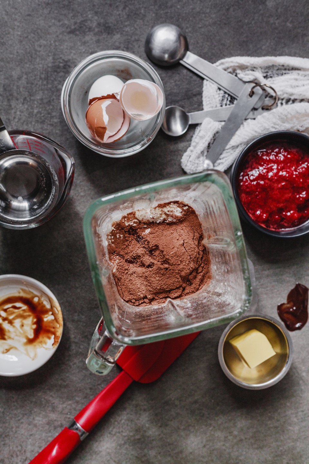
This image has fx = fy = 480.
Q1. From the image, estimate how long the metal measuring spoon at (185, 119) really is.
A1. 12.0 centimetres

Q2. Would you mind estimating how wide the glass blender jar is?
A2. 15.8 centimetres

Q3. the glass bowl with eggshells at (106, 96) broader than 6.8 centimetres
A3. Yes

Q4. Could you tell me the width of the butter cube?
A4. 3.6 centimetres

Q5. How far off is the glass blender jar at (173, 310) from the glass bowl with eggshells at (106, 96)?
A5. 22.4 centimetres

